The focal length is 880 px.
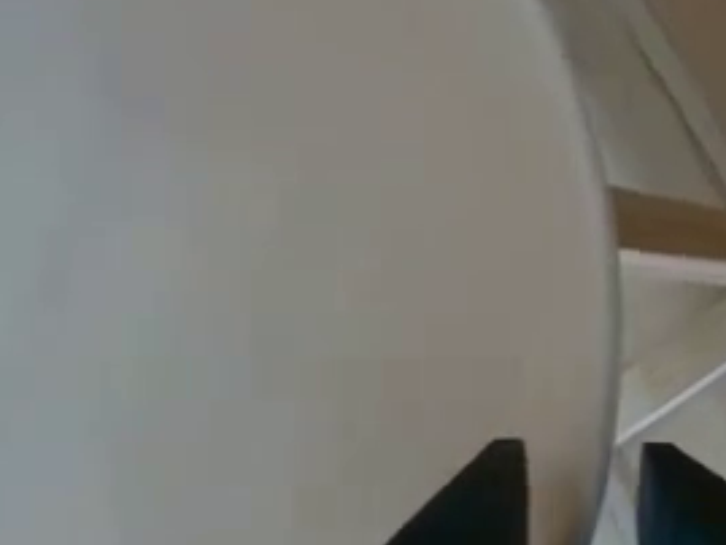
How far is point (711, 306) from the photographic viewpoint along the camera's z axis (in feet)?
0.965

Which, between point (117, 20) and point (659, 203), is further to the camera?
point (659, 203)

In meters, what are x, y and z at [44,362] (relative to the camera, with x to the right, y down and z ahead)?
(-0.056, 0.017, 0.169)

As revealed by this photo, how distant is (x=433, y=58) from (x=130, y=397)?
0.259 feet

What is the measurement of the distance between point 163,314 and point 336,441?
43 millimetres

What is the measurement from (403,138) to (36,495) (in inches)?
3.57

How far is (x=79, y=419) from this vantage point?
16.2 cm

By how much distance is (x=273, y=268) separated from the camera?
14.8cm

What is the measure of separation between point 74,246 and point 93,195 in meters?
0.010

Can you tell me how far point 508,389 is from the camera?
11.4 centimetres

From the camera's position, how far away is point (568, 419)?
0.104 m

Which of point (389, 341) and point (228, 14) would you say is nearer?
point (389, 341)

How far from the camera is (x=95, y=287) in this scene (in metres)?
0.167

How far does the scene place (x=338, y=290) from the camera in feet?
0.457

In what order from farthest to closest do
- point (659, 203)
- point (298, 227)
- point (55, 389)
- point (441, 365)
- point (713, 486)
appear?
point (659, 203)
point (55, 389)
point (298, 227)
point (441, 365)
point (713, 486)

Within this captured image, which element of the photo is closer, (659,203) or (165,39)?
(165,39)

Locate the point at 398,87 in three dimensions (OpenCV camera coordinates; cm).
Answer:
(0.6, -2.7, 13.1)

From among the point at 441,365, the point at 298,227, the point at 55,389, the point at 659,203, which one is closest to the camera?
the point at 441,365

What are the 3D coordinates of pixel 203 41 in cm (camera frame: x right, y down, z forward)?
(-2.6, -3.8, 15.6)

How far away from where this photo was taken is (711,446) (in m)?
0.296

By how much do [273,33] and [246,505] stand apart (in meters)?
0.075

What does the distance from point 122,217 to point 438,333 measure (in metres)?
0.069

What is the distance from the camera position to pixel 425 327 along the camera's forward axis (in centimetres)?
12.7
